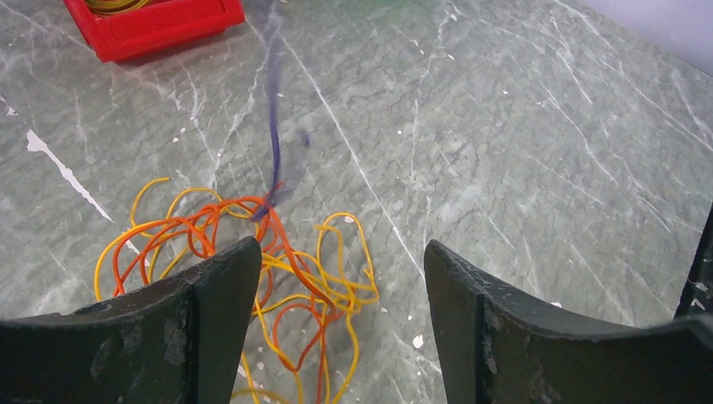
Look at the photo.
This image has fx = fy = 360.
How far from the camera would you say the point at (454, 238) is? It's 0.270 m away.
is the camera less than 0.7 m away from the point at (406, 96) Yes
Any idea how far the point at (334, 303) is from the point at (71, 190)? Around 0.192 m, point to point.
